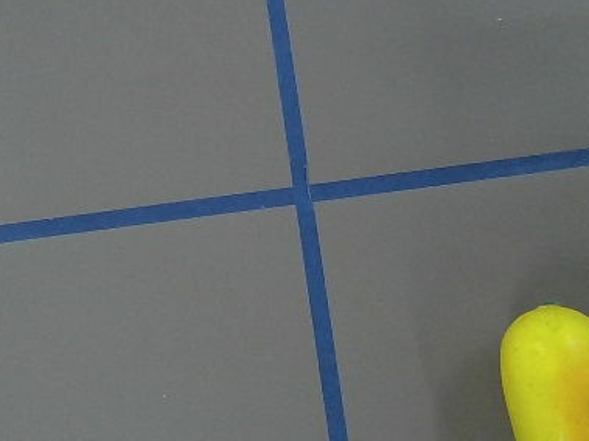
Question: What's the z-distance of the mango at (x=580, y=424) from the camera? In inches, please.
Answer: approximately 13.4 inches

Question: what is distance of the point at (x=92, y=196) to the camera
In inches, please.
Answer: approximately 15.2 inches

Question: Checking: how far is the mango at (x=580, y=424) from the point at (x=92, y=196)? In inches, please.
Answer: approximately 10.5 inches

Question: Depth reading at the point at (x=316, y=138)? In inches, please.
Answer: approximately 15.7 inches

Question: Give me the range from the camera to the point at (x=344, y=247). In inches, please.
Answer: approximately 15.5 inches

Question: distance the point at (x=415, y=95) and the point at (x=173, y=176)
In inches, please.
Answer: approximately 5.5 inches

